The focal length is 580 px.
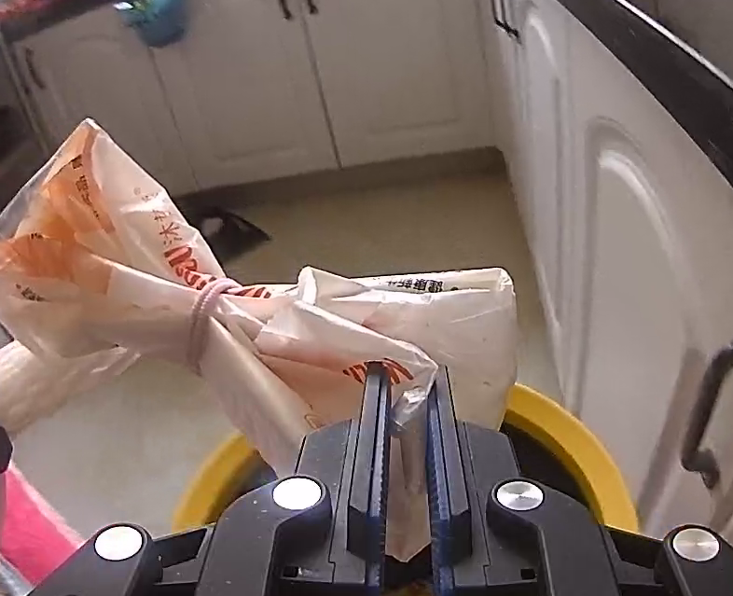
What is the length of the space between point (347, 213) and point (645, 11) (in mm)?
1318

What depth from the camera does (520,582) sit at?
0.217 ft

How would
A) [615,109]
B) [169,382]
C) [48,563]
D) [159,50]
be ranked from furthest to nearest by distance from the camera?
1. [159,50]
2. [169,382]
3. [615,109]
4. [48,563]

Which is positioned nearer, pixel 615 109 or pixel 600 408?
pixel 615 109

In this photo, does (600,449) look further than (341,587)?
Yes

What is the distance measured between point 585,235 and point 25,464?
1.16 metres

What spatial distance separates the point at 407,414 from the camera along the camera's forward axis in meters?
0.12

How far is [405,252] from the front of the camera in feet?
4.38

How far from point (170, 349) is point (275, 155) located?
4.576 ft

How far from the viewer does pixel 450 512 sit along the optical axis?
7.8cm

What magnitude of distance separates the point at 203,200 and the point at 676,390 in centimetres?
148.6

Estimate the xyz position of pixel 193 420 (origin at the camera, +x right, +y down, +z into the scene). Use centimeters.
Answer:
(-34.0, 24.4, 107.6)

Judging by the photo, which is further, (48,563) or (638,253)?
(638,253)

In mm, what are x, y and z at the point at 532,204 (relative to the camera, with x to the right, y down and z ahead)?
(287, -160, 957)

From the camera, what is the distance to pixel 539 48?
0.62m

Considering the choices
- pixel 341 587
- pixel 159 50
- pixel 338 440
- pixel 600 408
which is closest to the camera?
pixel 341 587

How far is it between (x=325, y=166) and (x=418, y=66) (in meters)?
0.38

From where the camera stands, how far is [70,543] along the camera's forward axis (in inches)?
11.43

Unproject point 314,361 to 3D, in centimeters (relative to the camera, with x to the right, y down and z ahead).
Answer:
(-1.2, 1.5, 13.5)

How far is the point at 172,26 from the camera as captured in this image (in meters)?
1.18

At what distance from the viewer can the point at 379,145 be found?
1447 mm

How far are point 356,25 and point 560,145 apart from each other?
2.656 ft

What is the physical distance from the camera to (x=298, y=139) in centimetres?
144.8
